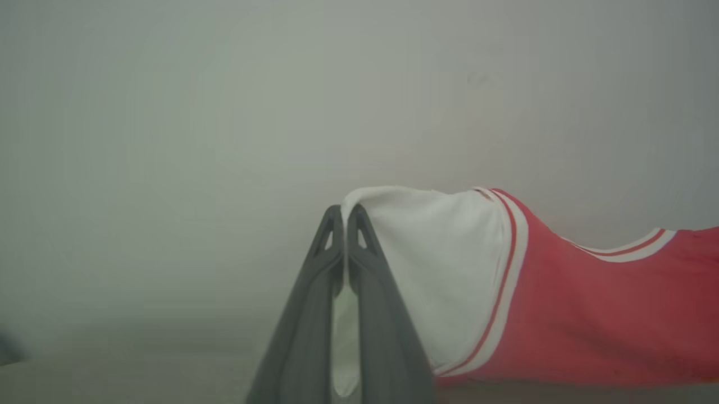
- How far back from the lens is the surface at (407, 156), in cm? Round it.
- 30 cm
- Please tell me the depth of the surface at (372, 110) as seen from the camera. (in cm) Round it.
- 28 cm
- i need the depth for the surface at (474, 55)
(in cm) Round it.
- 27 cm
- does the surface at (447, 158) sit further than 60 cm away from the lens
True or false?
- False
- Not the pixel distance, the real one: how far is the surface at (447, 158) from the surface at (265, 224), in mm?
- 224 mm
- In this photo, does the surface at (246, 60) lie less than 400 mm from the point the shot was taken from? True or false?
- True
